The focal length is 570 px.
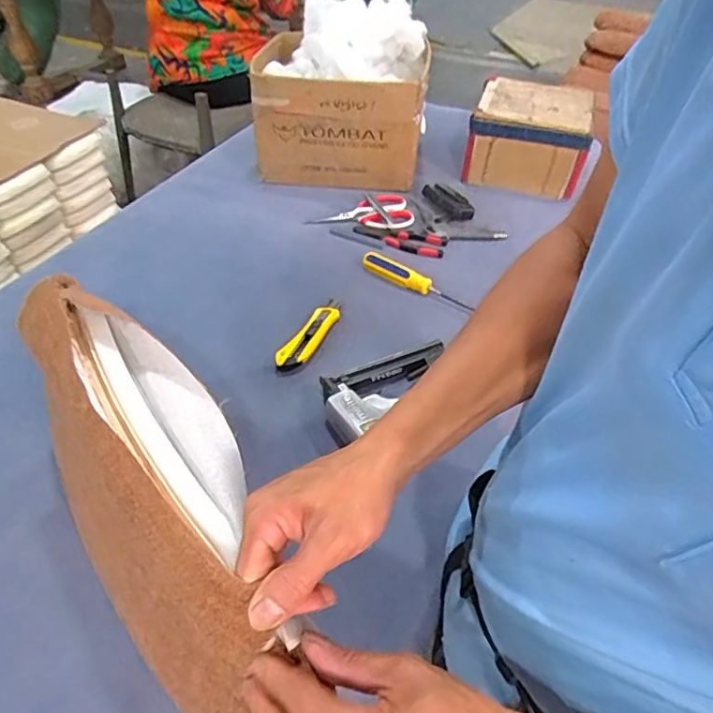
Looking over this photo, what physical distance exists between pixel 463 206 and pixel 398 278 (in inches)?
9.31

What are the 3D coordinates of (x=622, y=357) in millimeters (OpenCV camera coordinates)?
(125, 1, 273)

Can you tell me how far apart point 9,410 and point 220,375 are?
0.265 metres

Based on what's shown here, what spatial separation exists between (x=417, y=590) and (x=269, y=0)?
2.077 meters

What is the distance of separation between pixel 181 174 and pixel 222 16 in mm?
1073

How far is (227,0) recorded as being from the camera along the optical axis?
1.857m

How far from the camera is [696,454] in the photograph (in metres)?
0.224

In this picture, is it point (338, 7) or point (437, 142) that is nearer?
point (338, 7)

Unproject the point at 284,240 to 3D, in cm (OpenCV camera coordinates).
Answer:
(-12.3, -19.4, 96.2)

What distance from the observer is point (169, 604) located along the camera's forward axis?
0.357 meters

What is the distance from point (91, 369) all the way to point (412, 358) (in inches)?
16.26

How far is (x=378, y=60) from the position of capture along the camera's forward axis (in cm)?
101.9

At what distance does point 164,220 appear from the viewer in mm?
1006

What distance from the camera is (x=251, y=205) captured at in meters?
1.037

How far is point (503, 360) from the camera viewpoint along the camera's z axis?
0.377 meters

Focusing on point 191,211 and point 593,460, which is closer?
point 593,460

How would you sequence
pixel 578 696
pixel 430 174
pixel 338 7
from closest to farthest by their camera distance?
pixel 578 696, pixel 338 7, pixel 430 174

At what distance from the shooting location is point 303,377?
0.733 metres

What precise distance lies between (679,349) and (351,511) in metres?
0.177

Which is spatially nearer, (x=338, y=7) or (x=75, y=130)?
(x=338, y=7)

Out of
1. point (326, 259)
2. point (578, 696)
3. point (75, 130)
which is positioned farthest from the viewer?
point (75, 130)

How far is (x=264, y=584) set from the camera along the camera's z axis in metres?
0.302

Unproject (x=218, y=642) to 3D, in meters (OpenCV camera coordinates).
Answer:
(-0.082, 0.169, 0.326)
